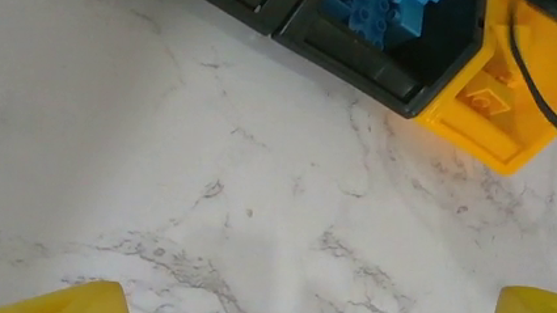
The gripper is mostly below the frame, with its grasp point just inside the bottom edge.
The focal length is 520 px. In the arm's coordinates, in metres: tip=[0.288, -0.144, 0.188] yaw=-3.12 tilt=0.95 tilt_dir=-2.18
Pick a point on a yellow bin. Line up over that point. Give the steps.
Yellow bin: pixel (505, 121)
Where the gripper would land: (61, 274)
Gap right in the picture ≈ 0.312 m
Gap up in the picture ≈ 0.118 m
Picture right, in the arm's axes = (cos(yaw), sin(yaw)) = (cos(-3.12), sin(-3.12)) = (-1.000, -0.022)
Picture up, in the arm's axes = (-sin(yaw), cos(yaw)) = (0.022, -1.000)
Move = gap right * picture right + gap up * picture up = 0.312 * (-1.000, -0.022) + 0.118 * (0.022, -1.000) = (-0.309, -0.125) m
Goal = tip + move = (0.288, -0.144) + (-0.309, -0.125) = (-0.021, -0.269) m
Distance to move = sqrt((-0.309)^2 + (-0.125)^2) = 0.333 m
Lined up already (within 0.02 m)? 0.333 >= 0.02, so no
